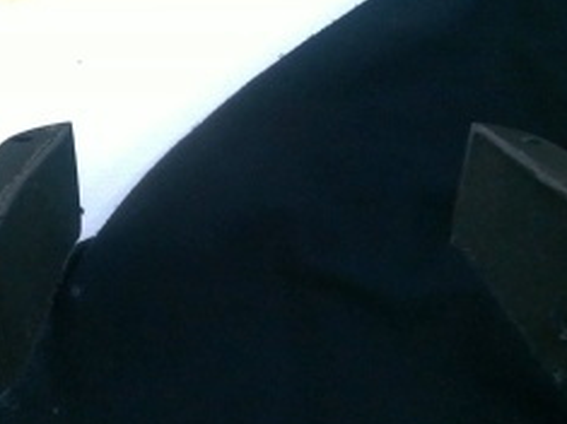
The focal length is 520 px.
measured depth of the spot at pixel x=505, y=66 - 32.1 cm
the spot at pixel x=377, y=56 rearward offset from the spot at pixel x=182, y=333 - 10.4 cm
camera range to the spot at pixel x=95, y=345 - 19.6 cm
Distance (the spot at pixel x=505, y=66, the spot at pixel x=126, y=338) - 26.4 cm
the spot at pixel x=297, y=386 observed depth - 20.2 cm
